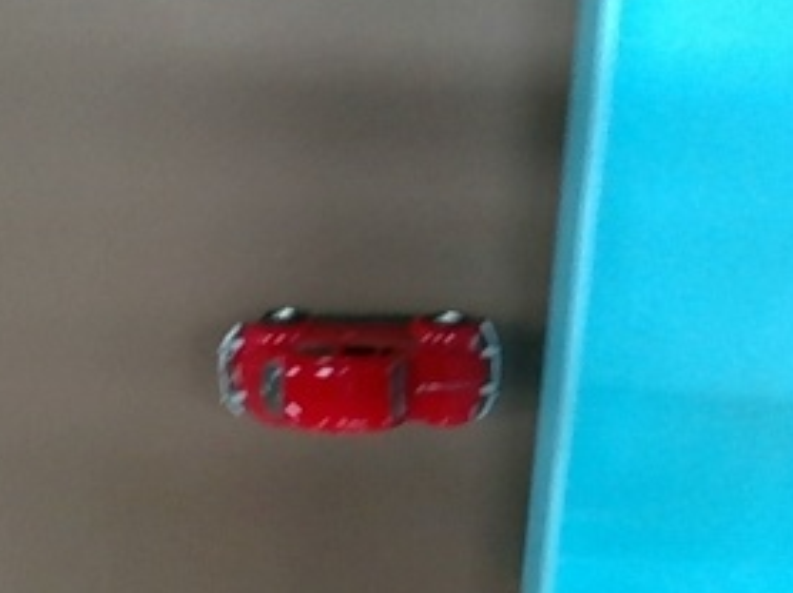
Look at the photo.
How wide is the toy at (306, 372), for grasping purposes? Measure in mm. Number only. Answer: 47
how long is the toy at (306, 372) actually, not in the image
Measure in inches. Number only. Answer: 4.6
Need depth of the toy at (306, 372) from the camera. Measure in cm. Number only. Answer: 44.2
